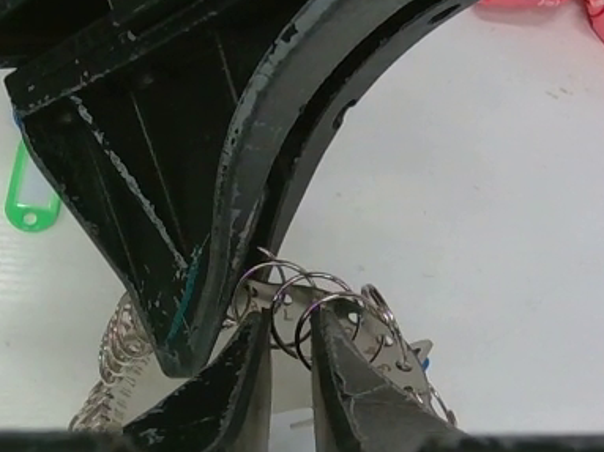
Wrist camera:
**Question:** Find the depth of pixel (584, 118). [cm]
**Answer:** Looks like 45.2 centimeters.

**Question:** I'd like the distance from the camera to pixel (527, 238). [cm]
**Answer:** The depth is 39.6 centimeters.

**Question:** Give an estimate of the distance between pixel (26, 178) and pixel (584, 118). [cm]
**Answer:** The distance is about 37.8 centimeters.

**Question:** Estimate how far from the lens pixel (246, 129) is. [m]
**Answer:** It's about 0.111 meters away.

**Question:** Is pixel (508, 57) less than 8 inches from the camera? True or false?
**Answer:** False.

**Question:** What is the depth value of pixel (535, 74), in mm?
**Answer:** Roughly 443 millimeters.

